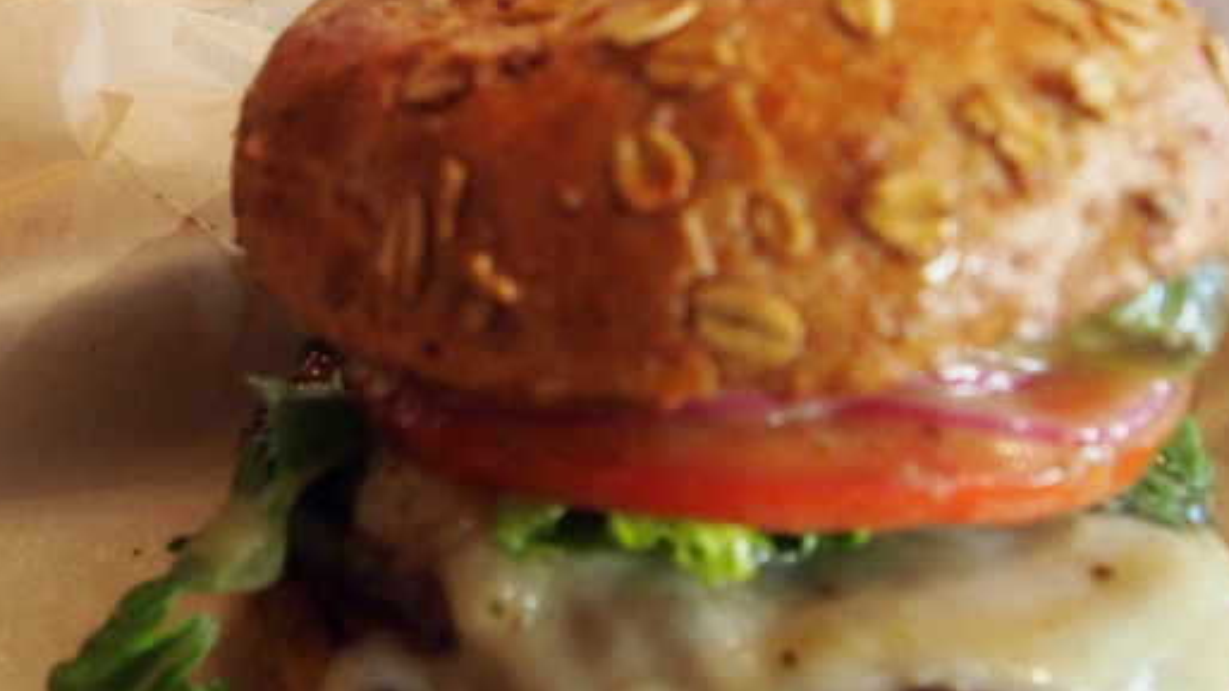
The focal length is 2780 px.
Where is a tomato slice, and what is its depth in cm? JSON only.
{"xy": [811, 453], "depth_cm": 28.2}
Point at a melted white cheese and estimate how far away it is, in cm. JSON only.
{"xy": [809, 637], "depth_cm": 28.8}
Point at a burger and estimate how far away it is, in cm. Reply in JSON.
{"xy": [740, 424], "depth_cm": 28.3}
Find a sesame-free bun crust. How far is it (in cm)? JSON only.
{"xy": [735, 139], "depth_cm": 27.8}
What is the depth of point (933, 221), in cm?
27.3
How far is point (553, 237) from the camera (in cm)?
28.1
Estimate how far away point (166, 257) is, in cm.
39.1
